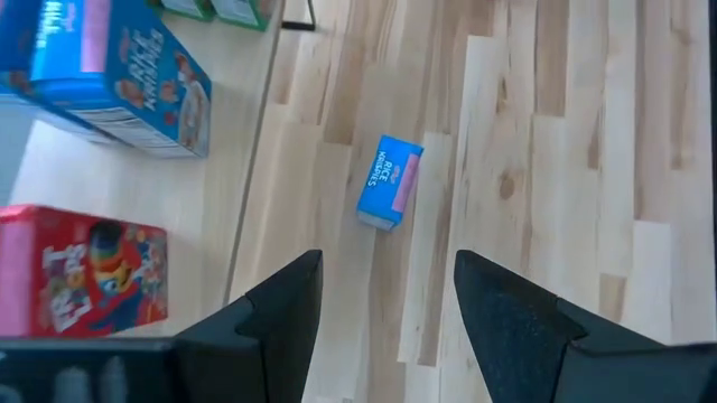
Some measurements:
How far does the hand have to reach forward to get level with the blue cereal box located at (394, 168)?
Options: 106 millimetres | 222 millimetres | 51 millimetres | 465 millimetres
222 millimetres

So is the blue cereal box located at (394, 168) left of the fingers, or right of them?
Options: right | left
right

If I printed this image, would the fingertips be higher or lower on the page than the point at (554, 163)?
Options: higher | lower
lower

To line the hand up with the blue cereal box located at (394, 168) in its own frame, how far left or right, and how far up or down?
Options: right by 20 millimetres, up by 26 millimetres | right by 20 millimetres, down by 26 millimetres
right by 20 millimetres, down by 26 millimetres

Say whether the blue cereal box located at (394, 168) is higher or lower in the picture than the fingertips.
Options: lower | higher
higher

